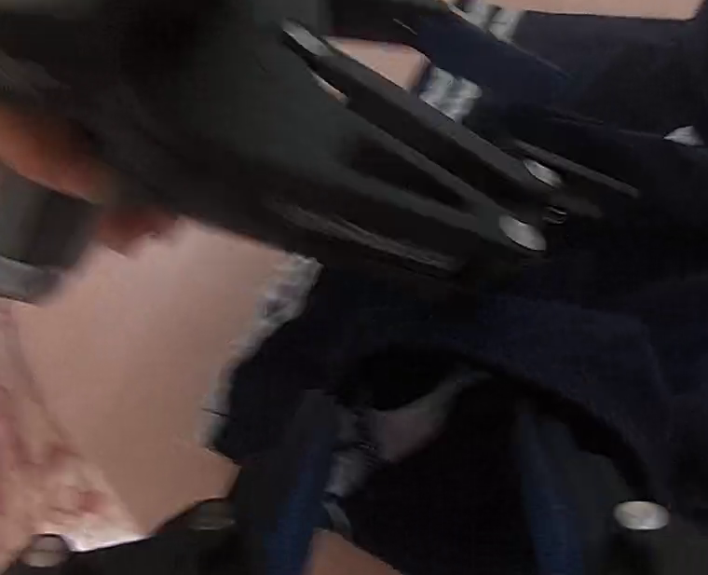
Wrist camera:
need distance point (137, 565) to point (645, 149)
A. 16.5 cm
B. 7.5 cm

A

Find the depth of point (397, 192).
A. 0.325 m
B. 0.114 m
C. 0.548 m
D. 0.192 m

B

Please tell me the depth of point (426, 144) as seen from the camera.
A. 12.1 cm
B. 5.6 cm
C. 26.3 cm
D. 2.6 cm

A

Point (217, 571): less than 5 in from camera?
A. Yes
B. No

A

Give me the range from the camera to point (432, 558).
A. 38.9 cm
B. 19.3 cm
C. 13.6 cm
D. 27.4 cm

C

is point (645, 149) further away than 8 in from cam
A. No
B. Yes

A

